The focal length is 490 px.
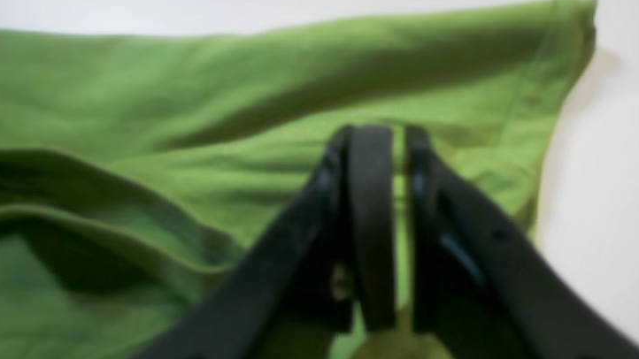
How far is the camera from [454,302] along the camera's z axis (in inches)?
3.35

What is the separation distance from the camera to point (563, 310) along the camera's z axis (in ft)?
0.199

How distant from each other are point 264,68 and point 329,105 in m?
0.026

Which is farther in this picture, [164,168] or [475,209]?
[164,168]

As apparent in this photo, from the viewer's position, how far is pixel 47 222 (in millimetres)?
186

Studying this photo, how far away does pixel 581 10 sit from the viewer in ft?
0.538

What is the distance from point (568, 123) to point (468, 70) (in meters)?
0.047

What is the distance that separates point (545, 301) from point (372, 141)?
0.152ft

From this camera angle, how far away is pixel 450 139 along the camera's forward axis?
0.569 ft

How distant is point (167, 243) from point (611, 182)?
0.540 feet

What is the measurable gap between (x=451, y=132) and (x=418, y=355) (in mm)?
80

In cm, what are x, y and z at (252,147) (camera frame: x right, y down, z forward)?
(-2.3, -1.1, 18.1)

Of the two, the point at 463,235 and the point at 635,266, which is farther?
the point at 635,266

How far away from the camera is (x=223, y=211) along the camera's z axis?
0.175 meters

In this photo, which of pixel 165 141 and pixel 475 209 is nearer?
pixel 475 209

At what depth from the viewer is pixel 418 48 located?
17.0 centimetres

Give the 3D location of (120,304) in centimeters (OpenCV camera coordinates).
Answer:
(-6.8, 4.4, 18.0)

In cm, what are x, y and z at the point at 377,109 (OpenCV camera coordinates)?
(2.2, -2.6, 18.0)

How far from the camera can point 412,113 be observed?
177 mm

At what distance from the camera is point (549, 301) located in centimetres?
6.2

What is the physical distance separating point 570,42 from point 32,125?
201mm
